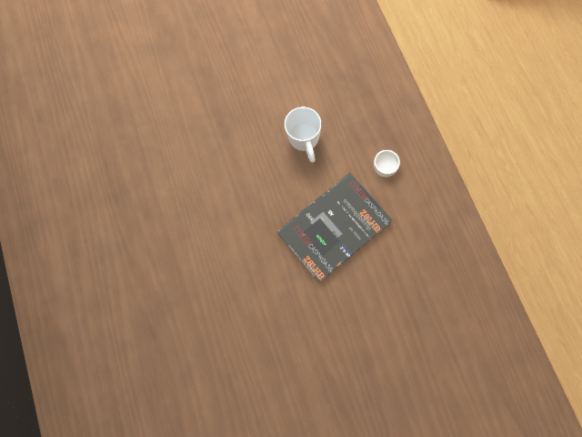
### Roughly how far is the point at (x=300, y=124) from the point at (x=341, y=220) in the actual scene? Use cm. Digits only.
22.7

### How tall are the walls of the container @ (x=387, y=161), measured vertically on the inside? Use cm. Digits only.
1.8

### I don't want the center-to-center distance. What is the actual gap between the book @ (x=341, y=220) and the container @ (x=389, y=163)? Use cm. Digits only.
4.5

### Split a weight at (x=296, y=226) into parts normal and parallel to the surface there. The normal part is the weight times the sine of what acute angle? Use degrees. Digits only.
90

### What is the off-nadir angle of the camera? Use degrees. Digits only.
15

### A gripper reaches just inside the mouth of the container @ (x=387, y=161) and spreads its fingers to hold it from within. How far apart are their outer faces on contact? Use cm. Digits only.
4.7

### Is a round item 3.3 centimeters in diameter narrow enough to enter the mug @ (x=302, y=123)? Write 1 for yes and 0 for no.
1

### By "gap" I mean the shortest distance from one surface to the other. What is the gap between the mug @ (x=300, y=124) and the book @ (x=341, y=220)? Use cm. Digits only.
6.1

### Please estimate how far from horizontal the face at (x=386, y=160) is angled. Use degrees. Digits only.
0

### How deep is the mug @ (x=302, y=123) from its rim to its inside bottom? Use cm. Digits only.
6.0

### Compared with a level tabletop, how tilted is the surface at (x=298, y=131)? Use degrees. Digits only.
1

